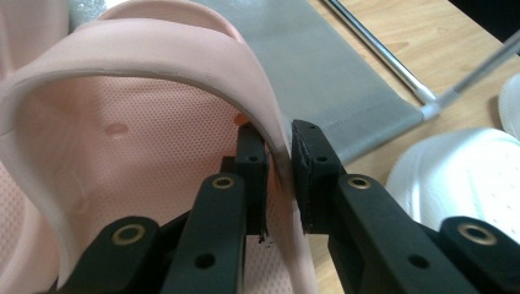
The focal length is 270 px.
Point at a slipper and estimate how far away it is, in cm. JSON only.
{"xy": [123, 108], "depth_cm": 13.3}
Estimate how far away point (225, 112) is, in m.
0.142
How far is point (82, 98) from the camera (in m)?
0.113
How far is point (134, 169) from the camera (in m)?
0.128
